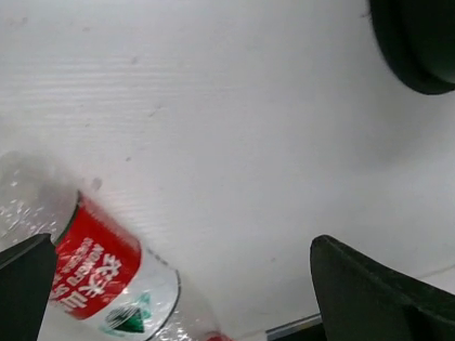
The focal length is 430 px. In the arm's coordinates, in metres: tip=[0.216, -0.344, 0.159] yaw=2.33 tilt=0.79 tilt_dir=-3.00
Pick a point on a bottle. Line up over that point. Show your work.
Bottle: pixel (114, 285)
Going straight down, the gripper lands at: (76, 170)
Gap right in the image ≈ 0.001 m
Gap up in the image ≈ -0.055 m
Image right, in the arm's axes = (cos(yaw), sin(yaw)) = (cos(2.33), sin(2.33)) = (-0.688, 0.725)
Image up, in the arm's axes = (-sin(yaw), cos(yaw)) = (-0.725, -0.688)
Move = gap right * image right + gap up * image up = 0.001 * (-0.688, 0.725) + (-0.055) * (-0.725, -0.688) = (0.039, 0.039) m
Goal = tip + move = (0.216, -0.344) + (0.039, 0.039) = (0.255, -0.305) m
Distance to move = sqrt(0.039^2 + 0.039^2) = 0.055 m
Lined up to begin with (within 0.02 m)? 0.055 >= 0.02, so no
